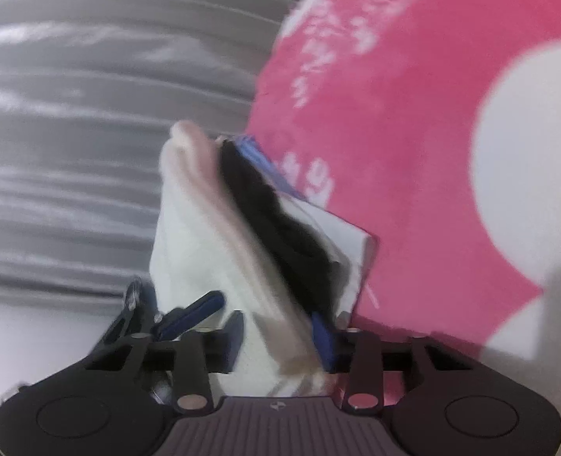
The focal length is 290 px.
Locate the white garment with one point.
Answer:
(187, 253)

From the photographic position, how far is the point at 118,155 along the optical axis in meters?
1.044

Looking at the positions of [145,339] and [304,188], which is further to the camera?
[304,188]

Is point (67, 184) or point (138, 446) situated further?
point (67, 184)

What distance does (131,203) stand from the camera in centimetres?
115.8

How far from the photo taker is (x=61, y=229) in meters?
1.078

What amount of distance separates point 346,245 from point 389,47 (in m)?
0.129

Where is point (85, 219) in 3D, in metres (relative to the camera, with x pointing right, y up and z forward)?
(-0.877, 0.050, 1.109)

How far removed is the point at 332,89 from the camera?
20.3cm

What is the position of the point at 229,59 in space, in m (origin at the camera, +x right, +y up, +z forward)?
(-0.197, 0.660, 0.995)

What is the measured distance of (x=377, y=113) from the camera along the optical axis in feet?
0.518

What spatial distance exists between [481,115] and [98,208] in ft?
4.425

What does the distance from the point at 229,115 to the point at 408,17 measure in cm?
107.9

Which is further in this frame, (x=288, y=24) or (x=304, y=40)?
(x=288, y=24)

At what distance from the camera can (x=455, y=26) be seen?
105 mm

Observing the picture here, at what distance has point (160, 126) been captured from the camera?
1.048m

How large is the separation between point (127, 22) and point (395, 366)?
1.251 metres

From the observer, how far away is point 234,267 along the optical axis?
0.147m
